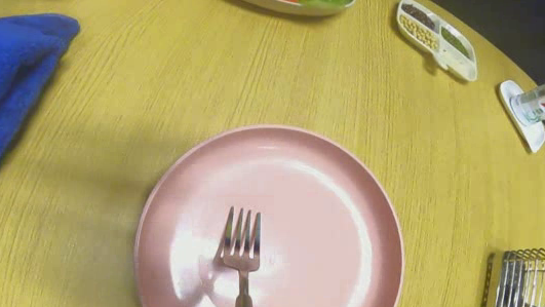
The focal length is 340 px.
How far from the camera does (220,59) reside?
1.041 ft

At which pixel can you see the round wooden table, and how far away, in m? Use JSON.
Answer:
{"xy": [118, 105], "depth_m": 0.262}

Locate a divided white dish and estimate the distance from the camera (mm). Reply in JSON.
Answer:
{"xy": [438, 39], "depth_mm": 485}

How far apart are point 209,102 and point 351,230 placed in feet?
0.572

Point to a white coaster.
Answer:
(527, 131)

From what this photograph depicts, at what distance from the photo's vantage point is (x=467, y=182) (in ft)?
1.238

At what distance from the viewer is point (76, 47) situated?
0.904 ft

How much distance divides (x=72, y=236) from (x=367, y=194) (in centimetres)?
23.7

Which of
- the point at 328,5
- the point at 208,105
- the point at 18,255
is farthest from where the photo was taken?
the point at 328,5

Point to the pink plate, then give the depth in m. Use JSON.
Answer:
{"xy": [323, 207], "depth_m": 0.271}

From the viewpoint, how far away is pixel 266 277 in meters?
0.233

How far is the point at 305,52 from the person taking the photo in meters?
0.361

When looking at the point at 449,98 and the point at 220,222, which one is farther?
the point at 449,98

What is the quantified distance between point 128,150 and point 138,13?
191 mm

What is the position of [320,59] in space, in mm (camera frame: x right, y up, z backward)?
(53, 125, -365)

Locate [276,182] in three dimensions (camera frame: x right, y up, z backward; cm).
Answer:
(0.3, -2.6, -26.5)

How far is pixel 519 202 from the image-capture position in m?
0.422

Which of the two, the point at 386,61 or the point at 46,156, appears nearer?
the point at 46,156

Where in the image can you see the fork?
[244, 264]

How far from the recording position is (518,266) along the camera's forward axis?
314 millimetres

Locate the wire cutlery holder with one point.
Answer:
(529, 288)

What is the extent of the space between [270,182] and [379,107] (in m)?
0.180

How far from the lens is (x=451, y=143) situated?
39.2 cm
